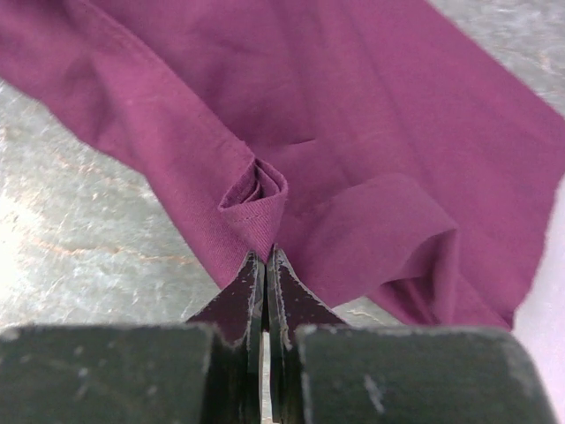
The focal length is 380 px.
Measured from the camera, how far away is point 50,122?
10.83 inches

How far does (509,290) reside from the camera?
13.58 inches

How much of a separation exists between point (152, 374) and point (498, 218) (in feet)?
1.290

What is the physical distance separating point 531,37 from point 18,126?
0.478 metres

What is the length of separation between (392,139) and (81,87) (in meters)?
0.251

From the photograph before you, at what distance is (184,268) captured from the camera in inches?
11.38

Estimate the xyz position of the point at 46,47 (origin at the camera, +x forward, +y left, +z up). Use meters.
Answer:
(0.233, 0.148, 0.103)

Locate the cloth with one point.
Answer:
(257, 189)

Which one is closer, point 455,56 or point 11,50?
point 11,50

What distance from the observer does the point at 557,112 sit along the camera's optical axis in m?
0.394

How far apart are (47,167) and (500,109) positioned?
40.4 cm

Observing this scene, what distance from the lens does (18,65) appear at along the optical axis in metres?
0.240

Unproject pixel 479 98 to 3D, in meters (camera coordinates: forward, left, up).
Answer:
(0.372, -0.190, 0.109)

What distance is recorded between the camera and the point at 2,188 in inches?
10.36

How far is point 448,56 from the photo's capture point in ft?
1.207

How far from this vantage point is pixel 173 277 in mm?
286

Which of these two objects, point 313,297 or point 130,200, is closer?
point 313,297

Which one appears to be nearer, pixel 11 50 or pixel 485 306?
pixel 11 50
